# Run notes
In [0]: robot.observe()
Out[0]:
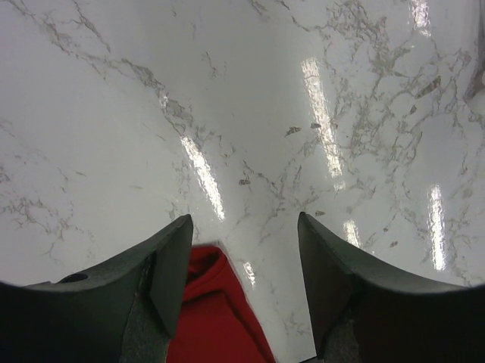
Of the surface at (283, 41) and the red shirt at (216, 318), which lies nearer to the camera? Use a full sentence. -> Measured from the camera, the closer of the surface at (283, 41) and the red shirt at (216, 318) is the surface at (283, 41).
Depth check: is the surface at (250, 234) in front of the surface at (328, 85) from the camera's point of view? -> No.
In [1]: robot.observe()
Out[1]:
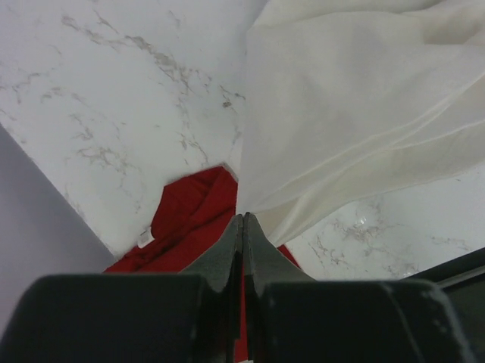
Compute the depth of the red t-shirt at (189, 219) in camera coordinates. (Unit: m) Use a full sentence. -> From where the picture was taken, the red t-shirt at (189, 219) is about 0.376 m away.
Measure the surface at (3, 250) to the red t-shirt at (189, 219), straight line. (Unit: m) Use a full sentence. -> The Euclidean distance from the surface at (3, 250) to the red t-shirt at (189, 219) measures 0.254 m.
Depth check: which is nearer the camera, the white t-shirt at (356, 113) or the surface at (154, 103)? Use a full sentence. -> From the camera's viewpoint, the closer of the white t-shirt at (356, 113) and the surface at (154, 103) is the white t-shirt at (356, 113).
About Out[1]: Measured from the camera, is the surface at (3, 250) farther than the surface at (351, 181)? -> Yes.
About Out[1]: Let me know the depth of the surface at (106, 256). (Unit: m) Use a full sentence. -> The distance from the camera to the surface at (106, 256) comes out to 0.459 m.
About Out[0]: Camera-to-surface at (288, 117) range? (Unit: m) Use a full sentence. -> From where the picture was taken, the surface at (288, 117) is about 0.250 m away.
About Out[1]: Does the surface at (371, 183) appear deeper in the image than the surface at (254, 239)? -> Yes.
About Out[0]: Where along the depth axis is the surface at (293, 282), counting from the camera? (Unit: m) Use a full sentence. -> The estimated depth of the surface at (293, 282) from the camera is 0.331 m.
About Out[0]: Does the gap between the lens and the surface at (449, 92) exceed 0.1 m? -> Yes.
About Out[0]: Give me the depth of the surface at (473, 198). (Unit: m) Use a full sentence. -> The surface at (473, 198) is at a depth of 0.320 m.
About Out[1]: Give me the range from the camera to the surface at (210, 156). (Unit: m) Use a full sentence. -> The distance from the camera to the surface at (210, 156) comes out to 0.352 m.
